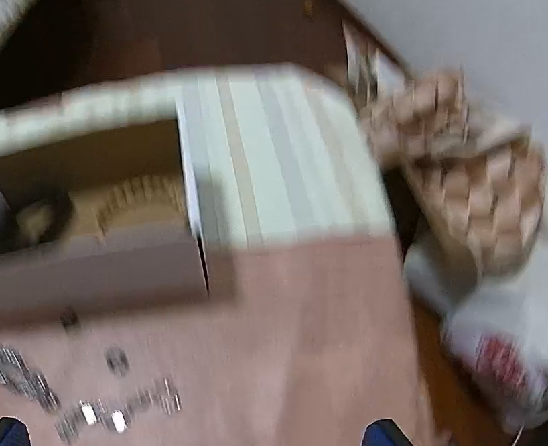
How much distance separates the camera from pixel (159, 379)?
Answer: 239 mm.
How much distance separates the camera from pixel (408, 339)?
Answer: 268 mm.
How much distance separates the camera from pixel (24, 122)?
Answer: 397 mm.
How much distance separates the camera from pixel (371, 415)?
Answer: 234 mm.
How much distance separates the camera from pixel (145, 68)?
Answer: 1282 mm.
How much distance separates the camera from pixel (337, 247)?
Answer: 308 mm.
